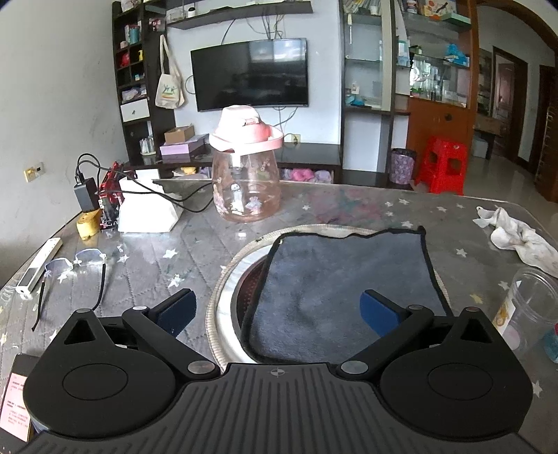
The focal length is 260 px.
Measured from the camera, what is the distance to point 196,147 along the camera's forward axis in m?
2.237

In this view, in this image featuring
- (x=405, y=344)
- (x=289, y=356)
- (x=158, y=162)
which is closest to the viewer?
(x=405, y=344)

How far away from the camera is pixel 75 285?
12.34 inches

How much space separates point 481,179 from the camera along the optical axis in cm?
239.6

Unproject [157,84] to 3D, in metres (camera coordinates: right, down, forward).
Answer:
(-1.096, -1.315, 1.930)

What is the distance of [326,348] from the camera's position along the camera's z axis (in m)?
0.244

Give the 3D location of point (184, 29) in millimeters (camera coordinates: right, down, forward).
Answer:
(-859, -1843, 1776)

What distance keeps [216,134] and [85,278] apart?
31.4 centimetres

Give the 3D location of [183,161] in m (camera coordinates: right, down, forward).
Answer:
(-0.815, -0.585, 2.116)

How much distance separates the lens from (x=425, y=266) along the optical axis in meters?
0.327

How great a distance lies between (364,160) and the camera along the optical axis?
2153 millimetres

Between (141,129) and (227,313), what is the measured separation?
2.447 metres

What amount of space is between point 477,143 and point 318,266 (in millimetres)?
4416

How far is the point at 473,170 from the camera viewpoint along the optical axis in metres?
2.629

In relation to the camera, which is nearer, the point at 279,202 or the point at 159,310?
the point at 159,310

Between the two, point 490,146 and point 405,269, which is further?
point 490,146

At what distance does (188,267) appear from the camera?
1.175 feet

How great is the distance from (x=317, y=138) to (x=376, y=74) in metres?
0.818

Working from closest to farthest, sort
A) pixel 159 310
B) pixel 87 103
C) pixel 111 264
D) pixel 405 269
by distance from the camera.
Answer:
pixel 159 310, pixel 405 269, pixel 111 264, pixel 87 103

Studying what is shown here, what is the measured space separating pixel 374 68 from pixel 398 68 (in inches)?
10.71

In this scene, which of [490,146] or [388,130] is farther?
[490,146]

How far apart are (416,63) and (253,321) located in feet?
8.279

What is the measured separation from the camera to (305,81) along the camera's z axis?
1.940 metres
